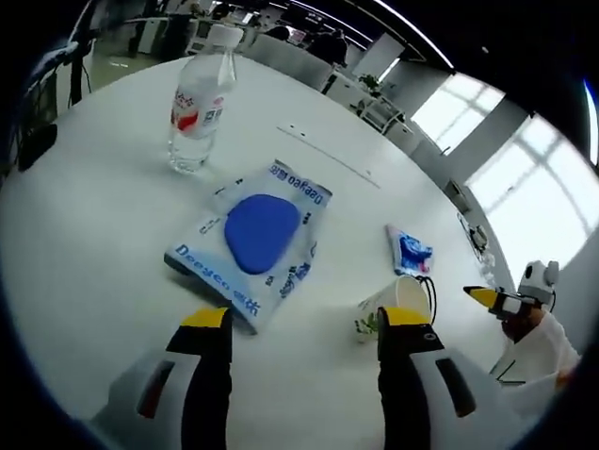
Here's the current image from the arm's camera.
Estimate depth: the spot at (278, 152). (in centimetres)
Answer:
33.2 cm.
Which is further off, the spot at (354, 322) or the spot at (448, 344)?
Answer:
The spot at (448, 344).
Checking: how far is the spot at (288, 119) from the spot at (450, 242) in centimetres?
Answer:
71.8 cm.
